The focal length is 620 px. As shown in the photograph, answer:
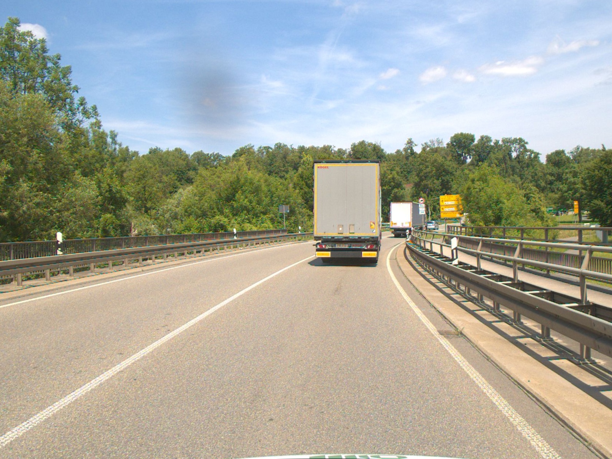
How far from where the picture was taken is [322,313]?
11.1m

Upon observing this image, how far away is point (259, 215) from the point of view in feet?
186

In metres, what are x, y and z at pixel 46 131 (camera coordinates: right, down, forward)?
(-10.44, -3.78, 25.21)

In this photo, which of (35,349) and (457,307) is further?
(457,307)

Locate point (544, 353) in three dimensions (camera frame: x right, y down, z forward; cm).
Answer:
(280, 139, 719)

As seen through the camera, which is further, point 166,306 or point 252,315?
point 166,306

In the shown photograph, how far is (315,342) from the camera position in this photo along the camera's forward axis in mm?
8320

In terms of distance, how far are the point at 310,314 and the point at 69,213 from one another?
17766mm

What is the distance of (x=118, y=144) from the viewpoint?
238 ft

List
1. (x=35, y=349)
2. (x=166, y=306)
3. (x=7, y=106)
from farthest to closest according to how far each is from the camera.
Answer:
(x=7, y=106), (x=166, y=306), (x=35, y=349)

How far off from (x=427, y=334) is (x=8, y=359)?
5523 millimetres

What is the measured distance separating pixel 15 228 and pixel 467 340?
846 inches

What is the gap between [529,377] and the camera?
20.0ft

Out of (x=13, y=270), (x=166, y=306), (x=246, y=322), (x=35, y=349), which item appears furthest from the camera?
(x=13, y=270)

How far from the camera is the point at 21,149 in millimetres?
23709

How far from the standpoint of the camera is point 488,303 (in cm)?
1145

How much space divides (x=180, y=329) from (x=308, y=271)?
1160 centimetres

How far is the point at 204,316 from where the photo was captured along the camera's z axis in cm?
1068

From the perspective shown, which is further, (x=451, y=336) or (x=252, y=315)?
(x=252, y=315)

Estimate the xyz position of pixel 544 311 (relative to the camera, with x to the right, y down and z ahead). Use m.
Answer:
(2.78, 0.91, 7.11)

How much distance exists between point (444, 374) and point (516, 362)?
0.83 m

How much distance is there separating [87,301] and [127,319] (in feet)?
8.86

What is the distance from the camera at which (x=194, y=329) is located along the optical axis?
30.5 feet
